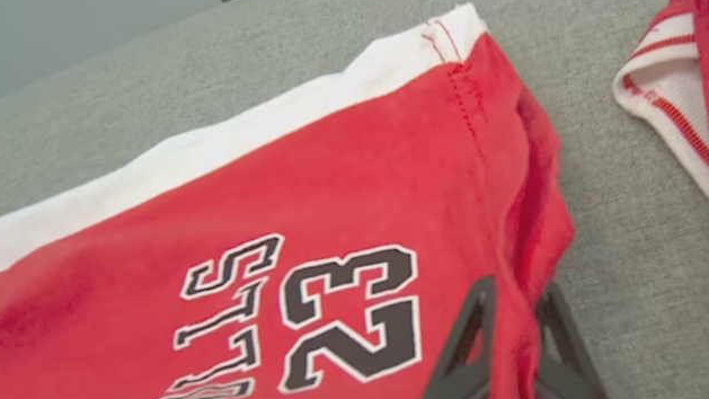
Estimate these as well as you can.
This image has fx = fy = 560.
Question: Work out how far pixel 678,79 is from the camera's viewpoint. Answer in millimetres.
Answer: 133

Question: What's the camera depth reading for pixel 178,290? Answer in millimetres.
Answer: 144

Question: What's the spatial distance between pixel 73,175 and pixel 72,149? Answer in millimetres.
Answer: 20

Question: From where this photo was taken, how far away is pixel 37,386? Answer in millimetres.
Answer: 146

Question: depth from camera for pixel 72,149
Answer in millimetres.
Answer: 262

